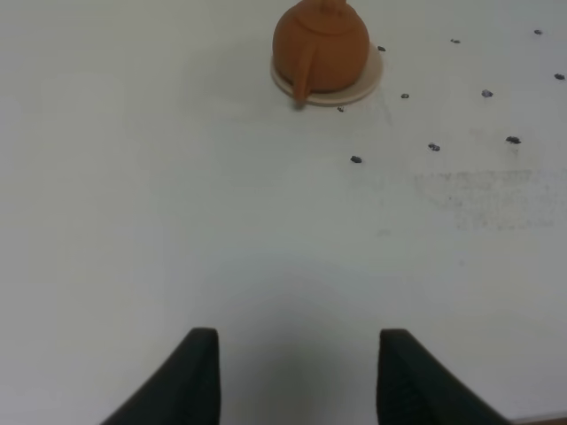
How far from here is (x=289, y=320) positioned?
334mm

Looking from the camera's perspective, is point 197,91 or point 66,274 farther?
point 197,91

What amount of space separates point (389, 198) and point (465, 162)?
0.075 metres

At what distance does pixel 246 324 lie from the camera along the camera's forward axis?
0.333m

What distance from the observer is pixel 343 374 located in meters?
0.312

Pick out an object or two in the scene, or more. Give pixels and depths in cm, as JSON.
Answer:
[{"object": "brown teapot", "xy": [321, 46], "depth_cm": 43.6}]

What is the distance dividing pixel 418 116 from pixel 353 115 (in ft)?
0.181

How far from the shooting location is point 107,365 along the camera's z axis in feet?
1.038

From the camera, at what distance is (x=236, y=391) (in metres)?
0.307

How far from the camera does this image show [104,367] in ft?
1.035

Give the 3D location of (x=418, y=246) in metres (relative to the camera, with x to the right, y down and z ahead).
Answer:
(0.093, 0.026, 0.370)

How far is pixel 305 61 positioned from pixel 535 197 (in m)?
0.204

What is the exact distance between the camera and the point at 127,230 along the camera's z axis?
37.9cm

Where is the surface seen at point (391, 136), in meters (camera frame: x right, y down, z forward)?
(0.089, -0.059, 0.447)

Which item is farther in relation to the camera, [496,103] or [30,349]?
[496,103]

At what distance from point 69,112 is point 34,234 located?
134mm

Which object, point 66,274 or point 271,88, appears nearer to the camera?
point 66,274

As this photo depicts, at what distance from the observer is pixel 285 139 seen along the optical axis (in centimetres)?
44.3
